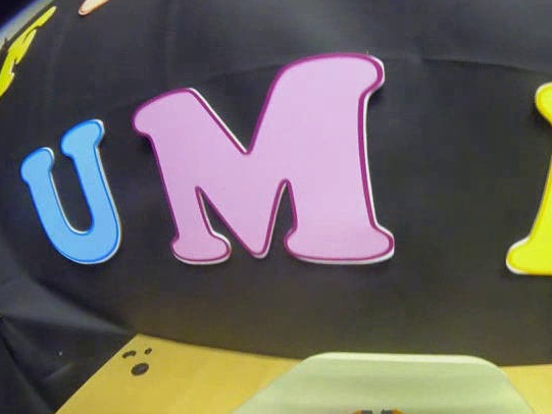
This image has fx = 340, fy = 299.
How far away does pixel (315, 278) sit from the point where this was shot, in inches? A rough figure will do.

approx. 18 inches

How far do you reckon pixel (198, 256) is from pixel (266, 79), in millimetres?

approx. 309 millimetres

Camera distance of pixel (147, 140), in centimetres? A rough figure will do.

approx. 45 centimetres

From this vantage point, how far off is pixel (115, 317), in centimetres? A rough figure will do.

approx. 77 centimetres

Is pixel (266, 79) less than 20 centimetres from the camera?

no

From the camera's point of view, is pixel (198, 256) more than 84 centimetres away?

no

